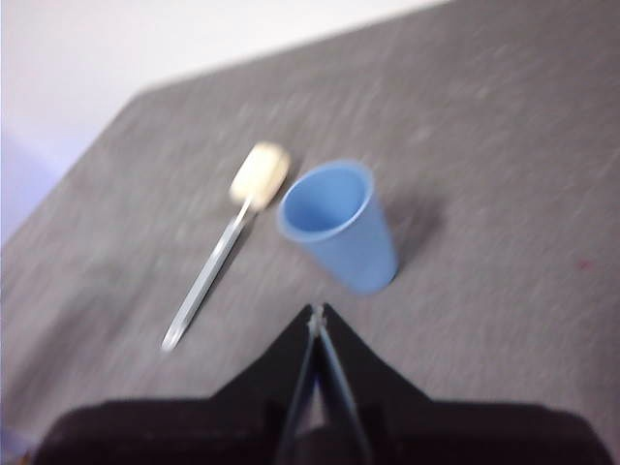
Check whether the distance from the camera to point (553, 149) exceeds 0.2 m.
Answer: yes
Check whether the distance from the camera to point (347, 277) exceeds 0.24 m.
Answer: yes
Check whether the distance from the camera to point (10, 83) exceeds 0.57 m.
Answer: yes
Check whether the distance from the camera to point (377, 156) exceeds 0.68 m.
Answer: no
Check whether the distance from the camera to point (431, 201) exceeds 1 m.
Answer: no
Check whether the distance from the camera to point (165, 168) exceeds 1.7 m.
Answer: no
